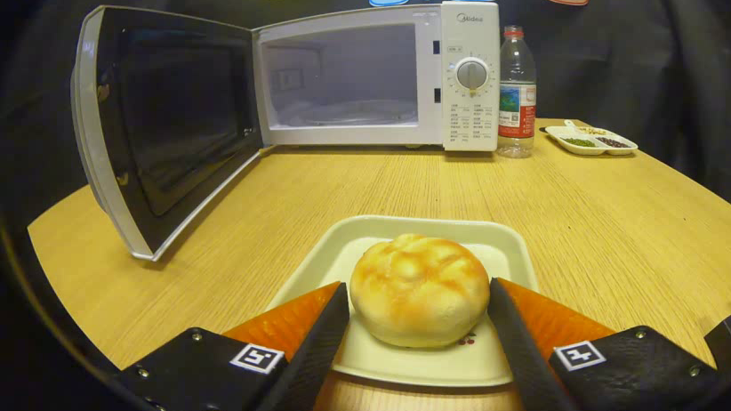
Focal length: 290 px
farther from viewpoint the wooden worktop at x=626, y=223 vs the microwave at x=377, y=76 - the microwave
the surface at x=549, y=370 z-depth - 6.2 centimetres
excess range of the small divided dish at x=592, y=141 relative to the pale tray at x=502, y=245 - 16.8 centimetres
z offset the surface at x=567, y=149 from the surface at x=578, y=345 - 29.7 centimetres
